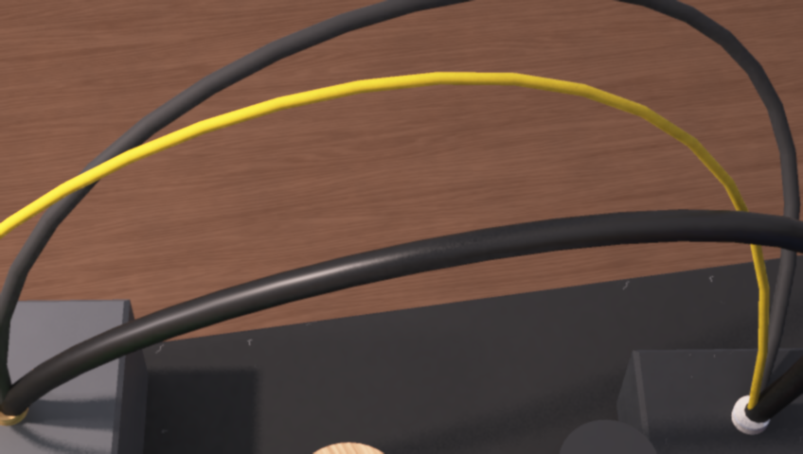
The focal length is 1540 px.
- What's the distance to pixel (702, 351) from the camera position? In cm, please.
- 61.8 cm
- Please determine whether pixel (461, 117) is closer to the camera than pixel (518, 242).
- nope
- From where this photo was taken, how far away is pixel (589, 24)? In cm, please.
- 169.3 cm
- Report the depth difference of pixel (217, 327) with respect to pixel (457, 245). In cm, please.
- 99.6 cm
- Depth reading at pixel (349, 261)? In cm, please.
- 48.4 cm
